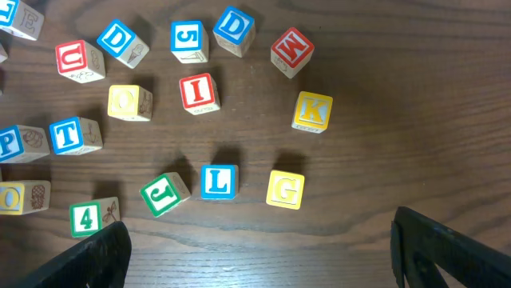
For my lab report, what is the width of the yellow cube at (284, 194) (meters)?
0.030
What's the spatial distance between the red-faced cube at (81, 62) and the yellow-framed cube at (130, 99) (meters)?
0.064
